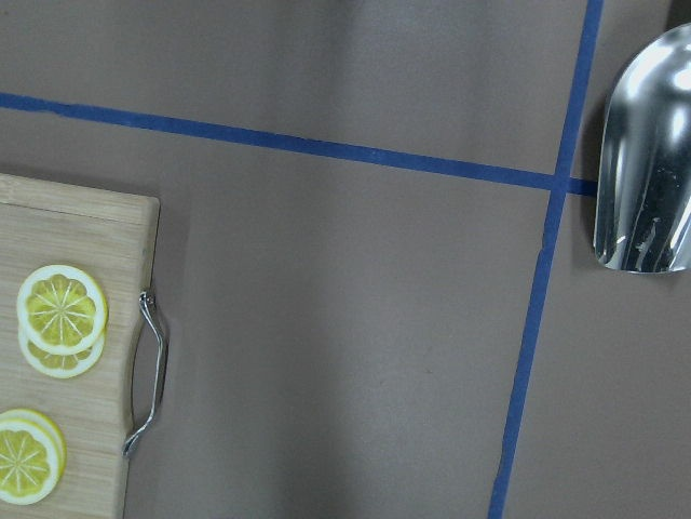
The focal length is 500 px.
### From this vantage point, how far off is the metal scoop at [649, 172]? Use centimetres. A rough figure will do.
About 31 centimetres.

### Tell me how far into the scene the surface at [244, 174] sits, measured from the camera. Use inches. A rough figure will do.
About 13 inches.

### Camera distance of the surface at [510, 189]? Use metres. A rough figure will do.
About 0.33 metres.

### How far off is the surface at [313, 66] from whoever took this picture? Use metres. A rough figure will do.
About 0.33 metres.

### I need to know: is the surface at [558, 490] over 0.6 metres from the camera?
No.

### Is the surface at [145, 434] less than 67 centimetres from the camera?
Yes.

